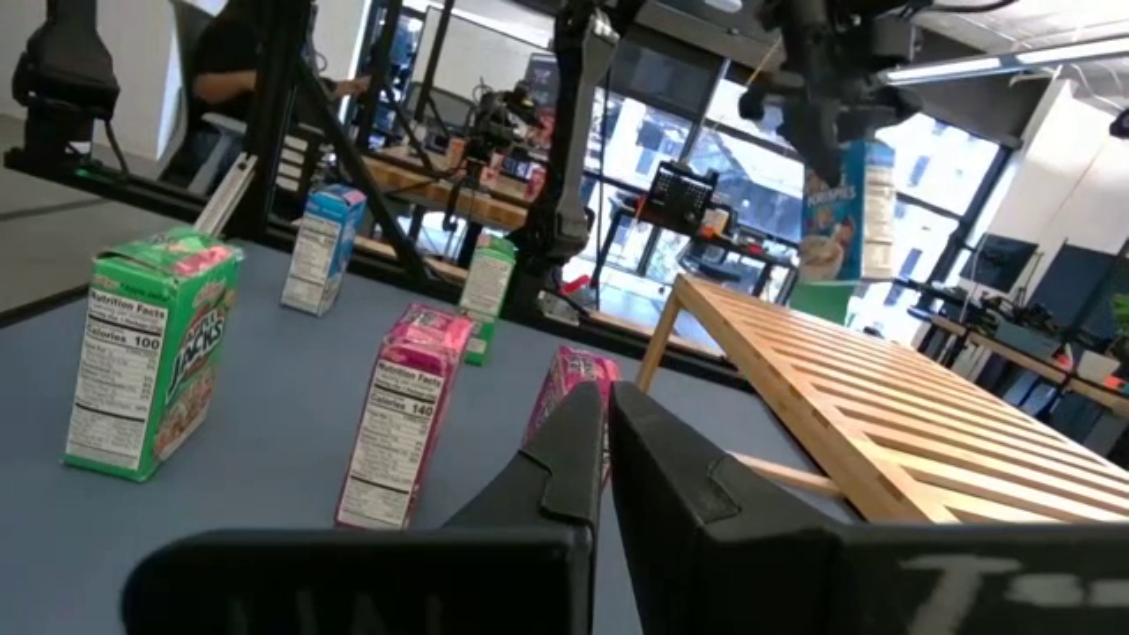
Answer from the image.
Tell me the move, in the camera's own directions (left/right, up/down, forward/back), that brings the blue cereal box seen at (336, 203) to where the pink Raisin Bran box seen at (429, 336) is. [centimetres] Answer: Right: 14 cm / down: 12 cm / back: 24 cm.
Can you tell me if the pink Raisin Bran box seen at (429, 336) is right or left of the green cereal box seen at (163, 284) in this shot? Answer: Right.
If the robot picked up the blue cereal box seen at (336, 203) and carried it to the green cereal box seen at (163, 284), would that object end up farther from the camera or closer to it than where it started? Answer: Closer.
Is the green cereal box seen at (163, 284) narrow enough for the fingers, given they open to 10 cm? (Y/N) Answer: Y.
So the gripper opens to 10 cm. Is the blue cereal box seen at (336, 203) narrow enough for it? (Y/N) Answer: Y.
